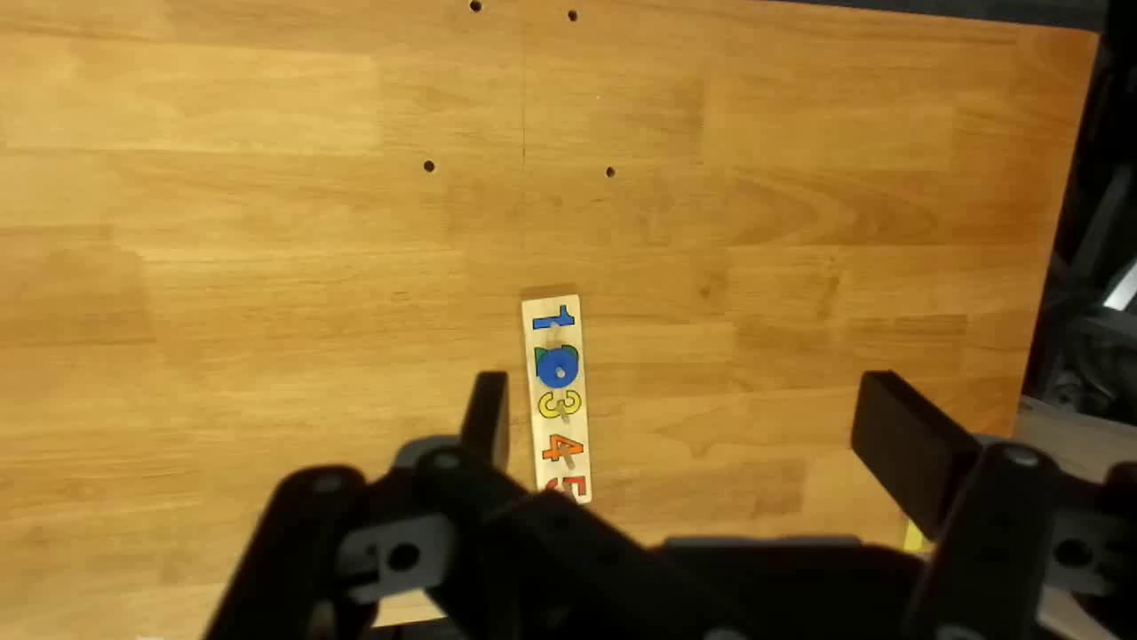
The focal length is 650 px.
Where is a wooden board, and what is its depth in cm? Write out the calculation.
Pixel: (551, 314)
Edges: (530, 402), (587, 398)
Span in the image = √((587 - 530)² + (402 - 398)²) = 57 px
Actual span ≈ 5.5 cm
Distance = focal length · actual span / span in the image = 650 · 5.5 / 57 = 62.7 cm
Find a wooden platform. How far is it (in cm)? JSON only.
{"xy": [266, 283], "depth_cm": 54.7}
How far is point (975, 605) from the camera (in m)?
0.073
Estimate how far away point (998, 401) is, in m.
0.750
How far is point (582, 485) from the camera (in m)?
0.652
